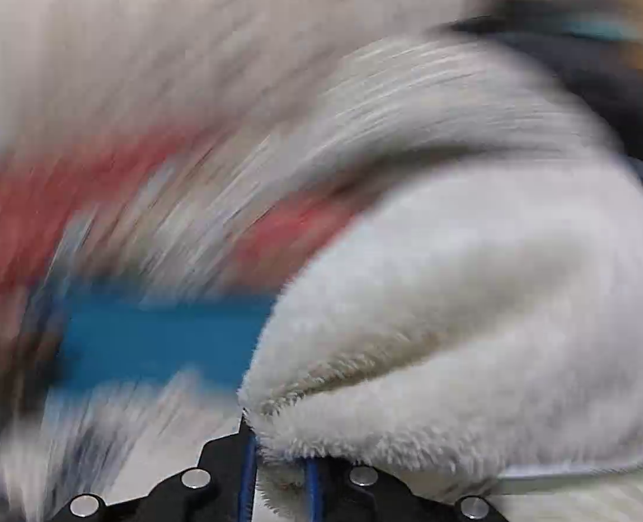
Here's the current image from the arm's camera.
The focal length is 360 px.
How far away from the viewer does point <92, 393> sit, in cm? Digits only.
=> 31
Which one is less deep in the scene, point <327, 217> or point <96, 188>?
=> point <327, 217>
Is point <540, 123> nearer than 20 centimeters to the camera or not? Answer yes or no.
=> No.
